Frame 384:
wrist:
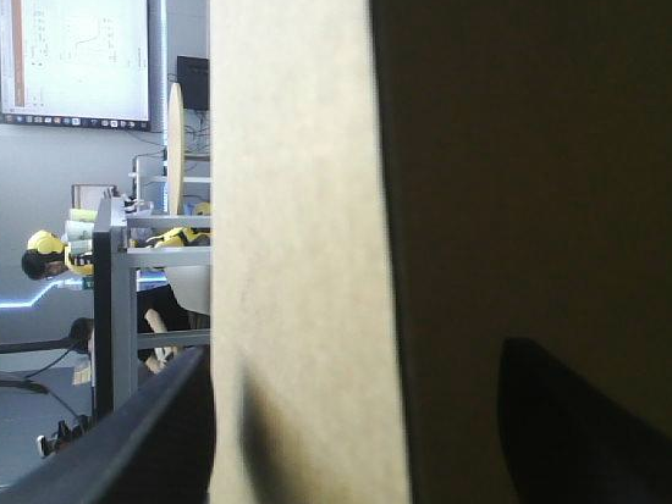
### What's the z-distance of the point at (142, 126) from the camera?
I'd estimate 6.47 m.

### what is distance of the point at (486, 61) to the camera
I'd estimate 0.12 m.

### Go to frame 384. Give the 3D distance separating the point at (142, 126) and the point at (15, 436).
Approximately 3.39 m.

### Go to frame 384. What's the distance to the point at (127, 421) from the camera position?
Around 0.09 m.

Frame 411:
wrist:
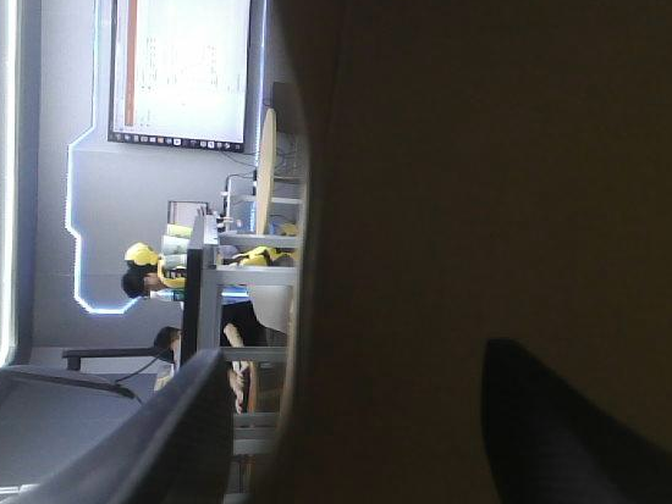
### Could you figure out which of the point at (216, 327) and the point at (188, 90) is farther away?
That would be the point at (188, 90).

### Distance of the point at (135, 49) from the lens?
Depth: 6.49 m.

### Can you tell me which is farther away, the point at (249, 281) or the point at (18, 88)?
The point at (18, 88), I'd say.

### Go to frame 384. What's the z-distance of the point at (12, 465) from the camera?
Roughly 4.02 m from the viewpoint.

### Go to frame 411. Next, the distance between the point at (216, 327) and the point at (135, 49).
About 5.23 m apart.

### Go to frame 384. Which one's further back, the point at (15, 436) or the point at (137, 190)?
The point at (137, 190) is deeper.

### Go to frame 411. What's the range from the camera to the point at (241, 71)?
Roughly 6.73 m from the viewpoint.

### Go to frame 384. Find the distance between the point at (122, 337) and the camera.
2.03 m.

